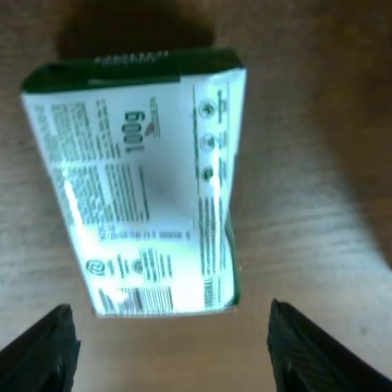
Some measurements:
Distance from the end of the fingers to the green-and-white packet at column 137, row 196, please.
0.035 metres.

